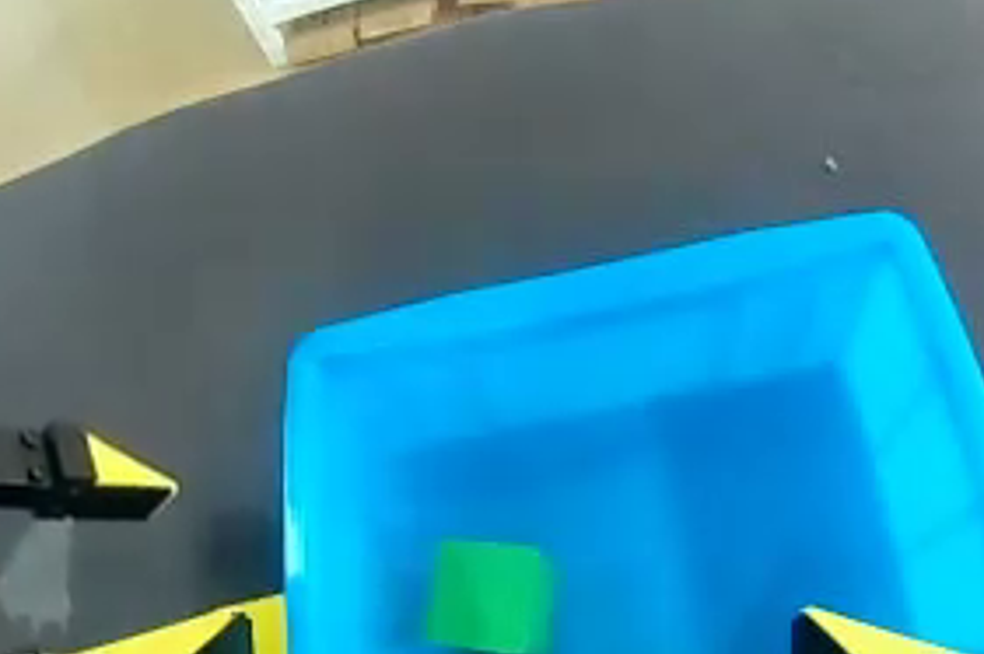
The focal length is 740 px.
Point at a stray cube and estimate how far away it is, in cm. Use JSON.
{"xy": [492, 606], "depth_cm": 18.9}
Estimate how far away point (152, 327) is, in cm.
30.0
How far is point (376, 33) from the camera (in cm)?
144.7
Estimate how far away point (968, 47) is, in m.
0.284
